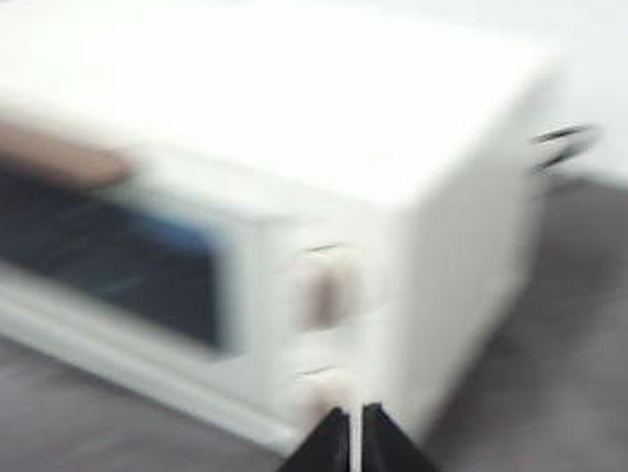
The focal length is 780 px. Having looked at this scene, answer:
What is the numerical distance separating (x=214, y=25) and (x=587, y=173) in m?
0.41

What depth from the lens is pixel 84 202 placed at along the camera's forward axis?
43.6cm

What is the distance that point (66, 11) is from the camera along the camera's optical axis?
522 mm

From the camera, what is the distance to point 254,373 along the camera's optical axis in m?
0.43

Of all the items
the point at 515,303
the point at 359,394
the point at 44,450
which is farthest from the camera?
the point at 515,303

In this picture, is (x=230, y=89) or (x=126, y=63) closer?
(x=230, y=89)

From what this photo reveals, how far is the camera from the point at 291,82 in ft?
1.37

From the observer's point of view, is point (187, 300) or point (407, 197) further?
point (187, 300)

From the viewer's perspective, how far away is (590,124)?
0.71 m

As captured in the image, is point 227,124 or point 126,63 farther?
point 126,63

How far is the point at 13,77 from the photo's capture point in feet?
1.42

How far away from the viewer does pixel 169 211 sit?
400 millimetres

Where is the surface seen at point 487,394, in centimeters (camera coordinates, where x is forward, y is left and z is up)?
(50.3, -11.3, -10.3)

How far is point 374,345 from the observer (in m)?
0.37

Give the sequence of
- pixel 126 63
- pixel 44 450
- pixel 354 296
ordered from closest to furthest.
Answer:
pixel 354 296 < pixel 126 63 < pixel 44 450

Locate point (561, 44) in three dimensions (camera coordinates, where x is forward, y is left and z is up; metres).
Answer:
(0.688, -0.219, 0.170)

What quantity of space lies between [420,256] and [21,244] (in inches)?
10.50

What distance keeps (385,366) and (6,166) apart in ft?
0.81

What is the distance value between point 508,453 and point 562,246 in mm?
233

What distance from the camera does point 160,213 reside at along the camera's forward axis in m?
0.41

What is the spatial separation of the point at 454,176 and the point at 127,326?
226mm

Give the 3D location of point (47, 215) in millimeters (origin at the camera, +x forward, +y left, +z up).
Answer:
(462, 153, 12)

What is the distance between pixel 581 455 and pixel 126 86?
33.4 centimetres
